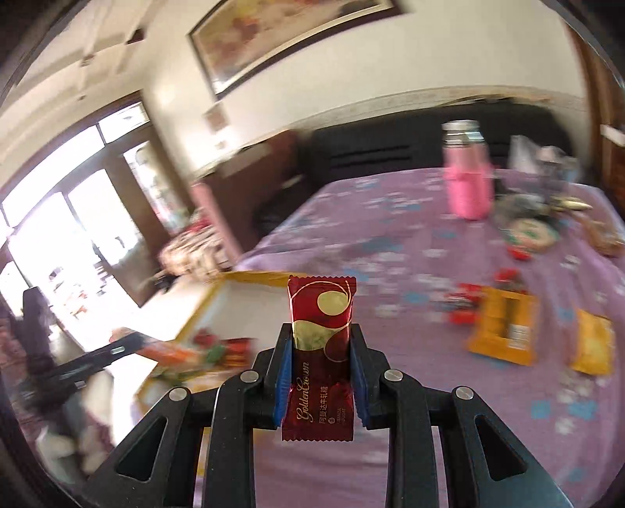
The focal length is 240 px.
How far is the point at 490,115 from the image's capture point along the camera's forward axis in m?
0.91

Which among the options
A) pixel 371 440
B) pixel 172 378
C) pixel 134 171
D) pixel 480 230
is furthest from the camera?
pixel 134 171

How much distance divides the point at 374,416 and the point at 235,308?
1.336 ft

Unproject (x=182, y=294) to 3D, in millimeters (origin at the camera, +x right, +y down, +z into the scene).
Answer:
(-1484, 278, 2301)

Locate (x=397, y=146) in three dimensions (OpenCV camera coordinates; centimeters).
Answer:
(48.8, -75.8, 130.1)

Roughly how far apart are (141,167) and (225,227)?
7.603ft

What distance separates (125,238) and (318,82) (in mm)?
2808

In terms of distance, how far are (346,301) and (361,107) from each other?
1800 mm

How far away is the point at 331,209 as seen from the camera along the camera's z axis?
24.58 inches

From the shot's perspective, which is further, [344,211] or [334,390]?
[344,211]

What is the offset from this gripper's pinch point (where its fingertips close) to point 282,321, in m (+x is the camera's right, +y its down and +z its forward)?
(-0.059, 0.046, 0.241)

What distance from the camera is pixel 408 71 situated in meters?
1.10

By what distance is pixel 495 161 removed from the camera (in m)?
1.01

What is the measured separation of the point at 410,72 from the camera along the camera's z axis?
3.615 ft

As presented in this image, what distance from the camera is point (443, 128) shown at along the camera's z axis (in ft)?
3.63

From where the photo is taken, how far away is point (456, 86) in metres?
1.01

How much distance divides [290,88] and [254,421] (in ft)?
7.00

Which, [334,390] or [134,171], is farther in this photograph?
[134,171]

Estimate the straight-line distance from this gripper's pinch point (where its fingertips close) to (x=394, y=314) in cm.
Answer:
20.9

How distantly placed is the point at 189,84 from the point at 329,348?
3.11 m

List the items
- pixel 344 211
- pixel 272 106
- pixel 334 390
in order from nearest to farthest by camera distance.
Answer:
pixel 334 390 < pixel 344 211 < pixel 272 106

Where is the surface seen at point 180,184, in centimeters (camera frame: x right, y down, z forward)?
(-199.0, -121.1, 289.7)

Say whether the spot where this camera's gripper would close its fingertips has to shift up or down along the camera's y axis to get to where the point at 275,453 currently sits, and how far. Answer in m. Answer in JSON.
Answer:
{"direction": "down", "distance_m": 0.172}

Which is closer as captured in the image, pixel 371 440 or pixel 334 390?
pixel 334 390

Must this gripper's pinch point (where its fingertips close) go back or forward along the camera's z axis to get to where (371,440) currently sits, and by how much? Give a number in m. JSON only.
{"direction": "forward", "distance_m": 0.066}

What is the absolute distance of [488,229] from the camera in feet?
1.15

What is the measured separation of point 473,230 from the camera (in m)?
0.37
